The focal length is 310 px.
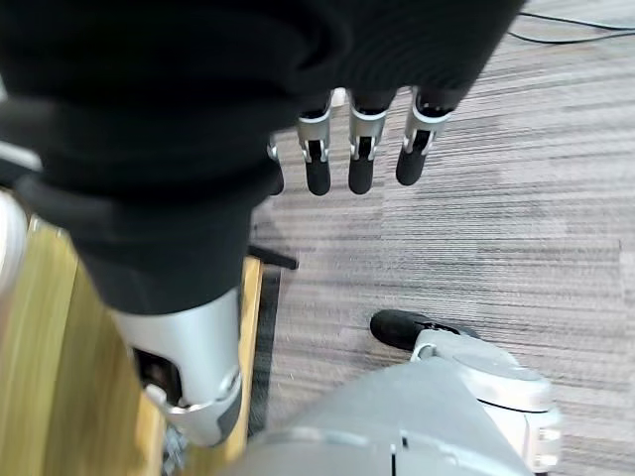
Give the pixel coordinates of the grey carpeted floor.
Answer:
(516, 227)

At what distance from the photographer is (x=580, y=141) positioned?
51.6cm

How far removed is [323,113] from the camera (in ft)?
0.393

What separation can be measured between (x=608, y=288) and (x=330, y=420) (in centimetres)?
58.6

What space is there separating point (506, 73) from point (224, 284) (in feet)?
2.405

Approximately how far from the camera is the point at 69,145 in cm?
4.0

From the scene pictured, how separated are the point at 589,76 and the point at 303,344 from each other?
701mm

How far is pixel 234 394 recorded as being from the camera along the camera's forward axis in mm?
89

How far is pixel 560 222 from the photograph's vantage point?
50.9 centimetres

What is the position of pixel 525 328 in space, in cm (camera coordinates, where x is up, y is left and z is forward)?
(-12.1, -35.6, 49.9)

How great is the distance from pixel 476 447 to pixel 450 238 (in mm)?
520

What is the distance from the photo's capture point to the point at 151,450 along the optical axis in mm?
381

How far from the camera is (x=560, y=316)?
486mm

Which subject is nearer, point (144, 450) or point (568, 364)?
point (144, 450)

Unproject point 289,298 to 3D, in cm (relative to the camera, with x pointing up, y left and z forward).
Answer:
(-9.8, 2.8, 66.5)

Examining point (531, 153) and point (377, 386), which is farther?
point (531, 153)

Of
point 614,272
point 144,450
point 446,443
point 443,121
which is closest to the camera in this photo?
point 446,443

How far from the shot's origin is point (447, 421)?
11.6cm
